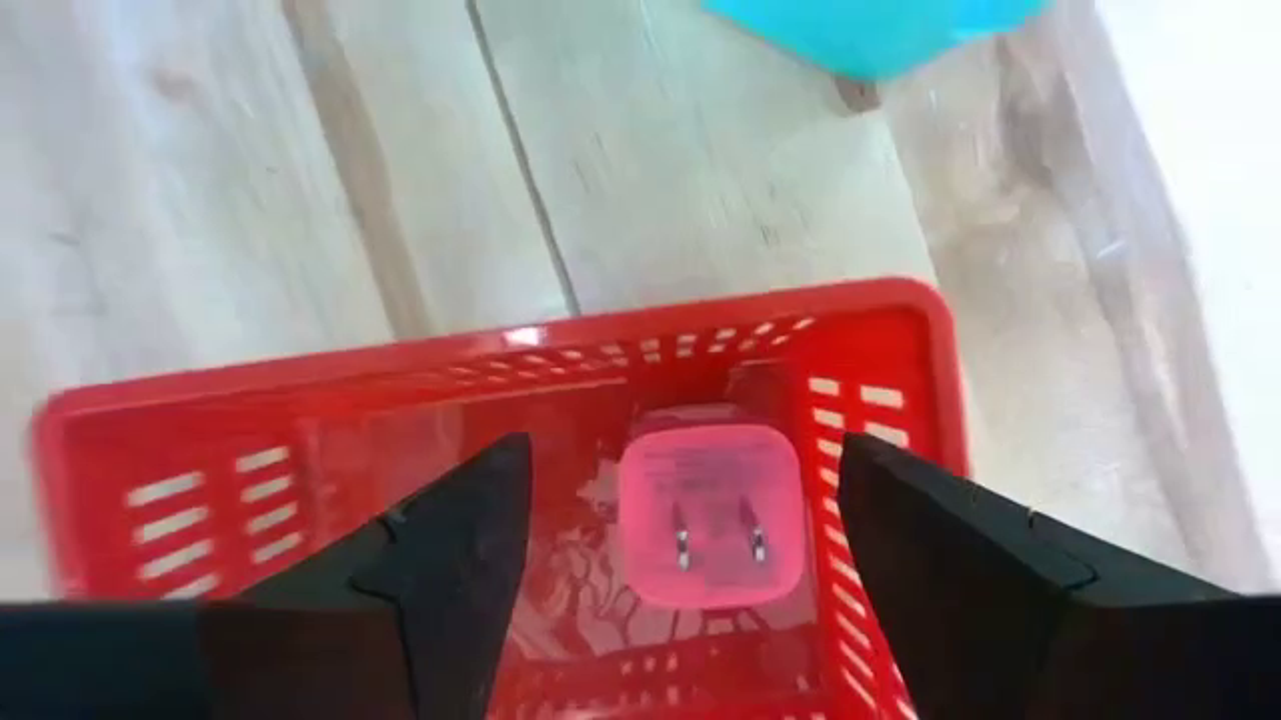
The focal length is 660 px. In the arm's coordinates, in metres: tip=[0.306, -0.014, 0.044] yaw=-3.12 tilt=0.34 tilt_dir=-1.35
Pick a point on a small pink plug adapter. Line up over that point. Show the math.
Small pink plug adapter: at (711, 515)
Spot straight below the gripper: (698, 451)
Offset right in the picture ~ 0.003 m
Offset up in the picture ~ -0.012 m
Picture right, in the arm's axes = (cos(yaw), sin(yaw)) = (cos(-3.12), sin(-3.12)) = (-1.000, -0.022)
Picture up, in the arm's axes = (-sin(yaw), cos(yaw)) = (0.022, -1.000)
Move = offset right * picture right + offset up * picture up = 0.003 * (-1.000, -0.022) + (-0.012) * (0.022, -1.000) = (-0.003, 0.012) m
Goal = tip + move = (0.306, -0.014) + (-0.003, 0.012) = (0.303, -0.002) m
Length of the move = sqrt((-0.003)**2 + 0.012**2) = 0.012 m
Lined up before moving (within 0.02 m)? 0.012 < 0.02, so yes
